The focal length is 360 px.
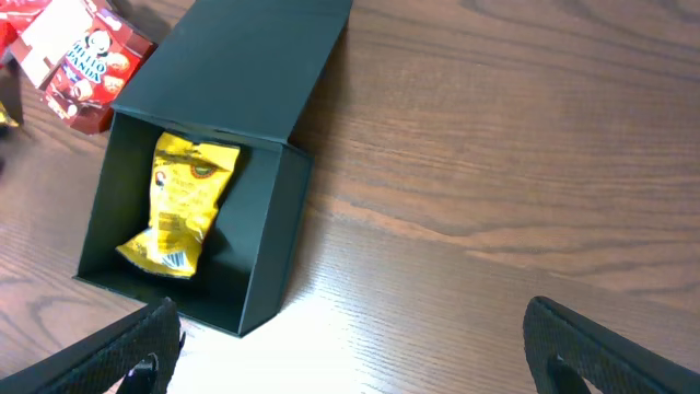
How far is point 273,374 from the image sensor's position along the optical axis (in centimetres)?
38.9

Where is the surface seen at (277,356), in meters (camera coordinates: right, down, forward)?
(-0.077, 0.177, 0.389)

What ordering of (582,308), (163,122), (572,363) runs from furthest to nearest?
(163,122) > (582,308) > (572,363)

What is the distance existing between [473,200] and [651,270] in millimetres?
165

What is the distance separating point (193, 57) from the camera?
388 mm

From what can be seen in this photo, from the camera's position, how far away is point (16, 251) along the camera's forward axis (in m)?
0.483

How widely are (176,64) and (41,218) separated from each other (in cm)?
30.3

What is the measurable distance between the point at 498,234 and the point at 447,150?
0.318ft

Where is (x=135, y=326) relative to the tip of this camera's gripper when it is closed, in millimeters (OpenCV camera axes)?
(-47, -6, -17)

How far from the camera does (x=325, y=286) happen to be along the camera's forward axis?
0.382m

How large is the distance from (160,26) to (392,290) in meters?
0.435

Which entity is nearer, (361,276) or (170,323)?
(170,323)

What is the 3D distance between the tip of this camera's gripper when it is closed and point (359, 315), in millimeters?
292

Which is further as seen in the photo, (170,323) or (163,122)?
(163,122)

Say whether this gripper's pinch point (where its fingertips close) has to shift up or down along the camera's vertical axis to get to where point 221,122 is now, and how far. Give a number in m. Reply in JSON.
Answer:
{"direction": "up", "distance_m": 0.104}

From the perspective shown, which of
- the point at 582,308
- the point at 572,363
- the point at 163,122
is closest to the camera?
the point at 572,363

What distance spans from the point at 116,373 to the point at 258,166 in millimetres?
347

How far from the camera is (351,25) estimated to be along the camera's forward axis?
1.297 ft

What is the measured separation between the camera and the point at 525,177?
1.130ft

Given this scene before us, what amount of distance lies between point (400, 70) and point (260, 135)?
16.7 cm

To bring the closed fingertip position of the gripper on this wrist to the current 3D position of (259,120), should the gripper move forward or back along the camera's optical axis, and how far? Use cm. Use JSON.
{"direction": "forward", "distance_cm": 23.6}

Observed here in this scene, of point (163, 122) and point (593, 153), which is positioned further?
point (163, 122)

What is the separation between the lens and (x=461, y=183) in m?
0.358

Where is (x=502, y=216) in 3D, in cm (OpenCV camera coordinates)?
(15.3, 2.1, 34.7)

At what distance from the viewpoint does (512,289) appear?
0.341 m

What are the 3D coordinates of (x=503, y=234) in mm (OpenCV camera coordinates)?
(153, 39, 346)

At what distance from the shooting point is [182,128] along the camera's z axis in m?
0.388
